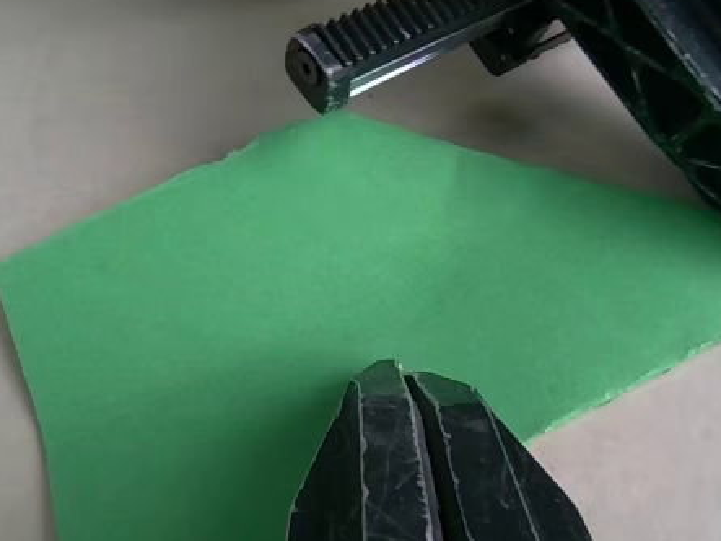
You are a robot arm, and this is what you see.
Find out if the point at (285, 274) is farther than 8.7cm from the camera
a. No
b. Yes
b
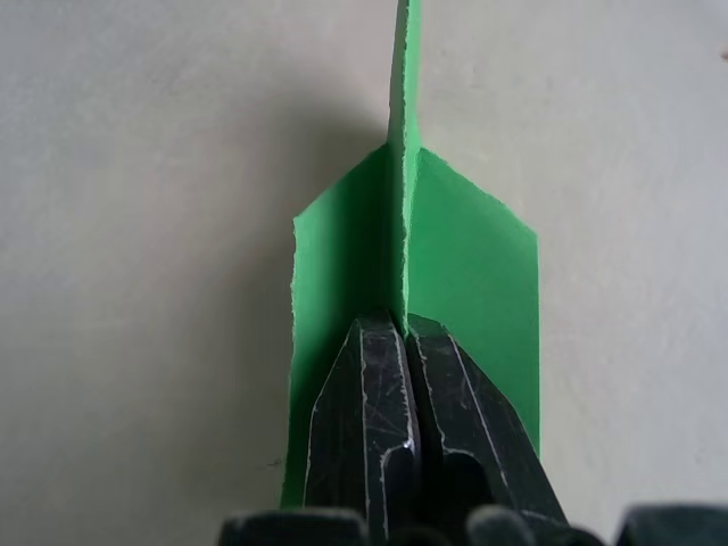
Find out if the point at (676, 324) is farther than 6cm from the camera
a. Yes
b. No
a
